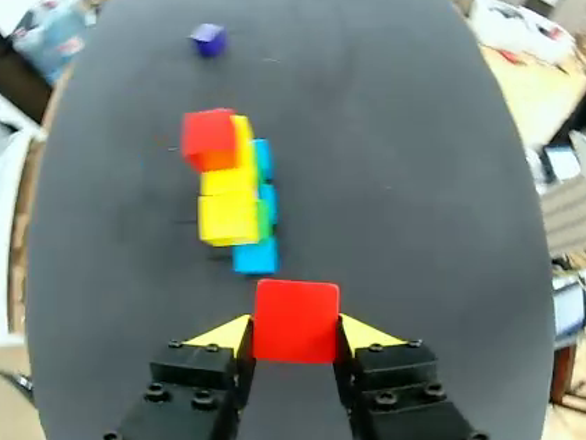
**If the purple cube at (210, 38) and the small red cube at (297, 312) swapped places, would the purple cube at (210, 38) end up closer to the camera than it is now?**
yes

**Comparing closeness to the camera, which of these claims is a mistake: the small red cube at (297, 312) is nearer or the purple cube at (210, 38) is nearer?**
the purple cube is nearer

